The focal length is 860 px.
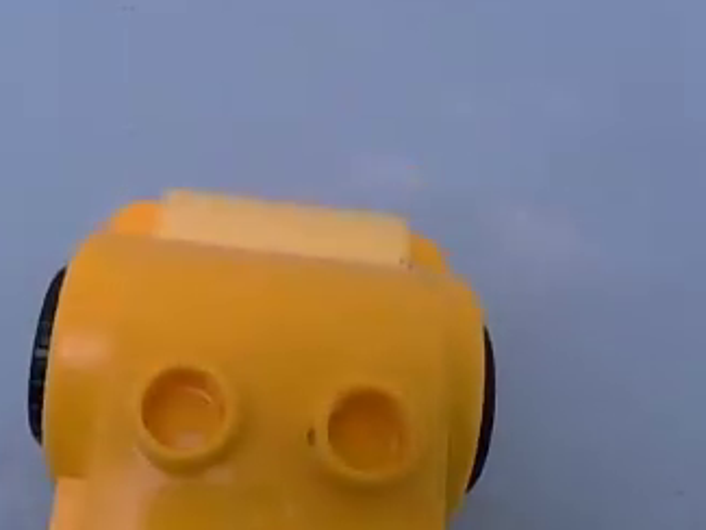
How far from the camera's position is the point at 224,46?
0.537 feet

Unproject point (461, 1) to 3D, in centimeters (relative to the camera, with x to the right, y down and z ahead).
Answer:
(2.1, -5.2, 17.6)

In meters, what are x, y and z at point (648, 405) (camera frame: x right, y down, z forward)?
(0.049, 0.024, 0.148)

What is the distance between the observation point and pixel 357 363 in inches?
3.22

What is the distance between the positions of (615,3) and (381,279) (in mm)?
117

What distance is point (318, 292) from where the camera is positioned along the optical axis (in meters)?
0.086

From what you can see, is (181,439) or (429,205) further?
(429,205)

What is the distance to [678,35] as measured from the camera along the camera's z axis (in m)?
0.180

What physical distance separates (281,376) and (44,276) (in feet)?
0.248

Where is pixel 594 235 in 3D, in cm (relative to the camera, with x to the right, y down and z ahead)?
(4.2, -0.5, 15.9)

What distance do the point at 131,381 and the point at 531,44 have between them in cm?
12.3

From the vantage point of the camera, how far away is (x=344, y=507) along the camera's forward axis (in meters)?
0.078

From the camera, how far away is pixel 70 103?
154mm

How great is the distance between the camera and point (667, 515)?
0.142 meters

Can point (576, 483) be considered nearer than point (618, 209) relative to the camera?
Yes

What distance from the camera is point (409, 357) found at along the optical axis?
0.274 ft

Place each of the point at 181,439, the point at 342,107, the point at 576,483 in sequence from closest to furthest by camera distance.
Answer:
the point at 181,439 → the point at 576,483 → the point at 342,107

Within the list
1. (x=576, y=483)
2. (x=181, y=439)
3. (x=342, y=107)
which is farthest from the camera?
(x=342, y=107)

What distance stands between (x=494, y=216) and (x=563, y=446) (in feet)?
0.137

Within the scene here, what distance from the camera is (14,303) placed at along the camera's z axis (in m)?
0.138

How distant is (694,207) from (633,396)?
3.9cm

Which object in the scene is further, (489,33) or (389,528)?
(489,33)

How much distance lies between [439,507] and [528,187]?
9.1cm
